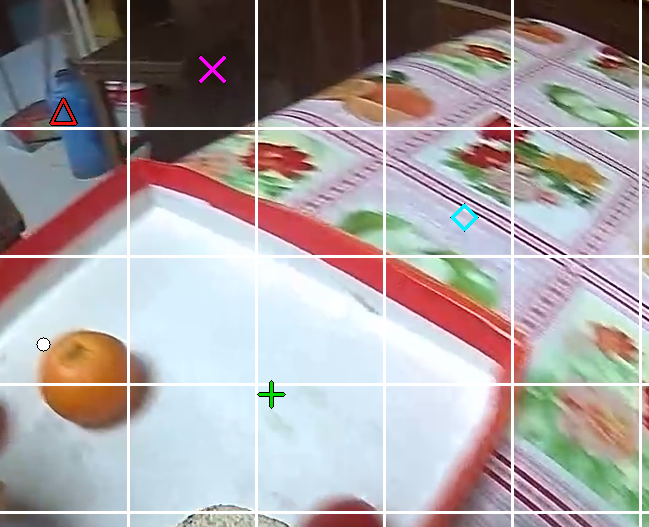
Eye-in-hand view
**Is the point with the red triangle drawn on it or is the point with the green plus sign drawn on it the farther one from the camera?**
The point with the red triangle drawn on it.

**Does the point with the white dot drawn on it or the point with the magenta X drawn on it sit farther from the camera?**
The point with the magenta X drawn on it.

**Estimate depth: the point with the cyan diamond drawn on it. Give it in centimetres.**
Roughly 29.9 cm.

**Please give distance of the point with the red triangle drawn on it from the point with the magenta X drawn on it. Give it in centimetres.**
Roughly 63.3 cm.

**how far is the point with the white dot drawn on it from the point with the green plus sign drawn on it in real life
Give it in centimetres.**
Roughly 10.4 cm.

